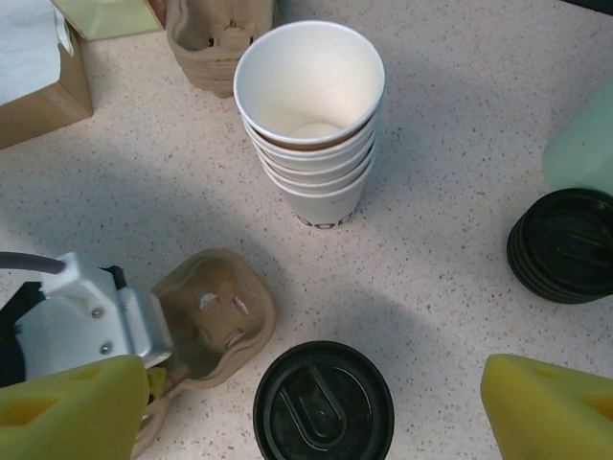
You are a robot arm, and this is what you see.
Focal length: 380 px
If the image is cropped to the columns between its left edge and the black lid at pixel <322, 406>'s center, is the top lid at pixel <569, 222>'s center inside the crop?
no
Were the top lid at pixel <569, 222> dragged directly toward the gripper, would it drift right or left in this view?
left
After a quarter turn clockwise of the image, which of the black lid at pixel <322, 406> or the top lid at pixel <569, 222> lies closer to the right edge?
the top lid
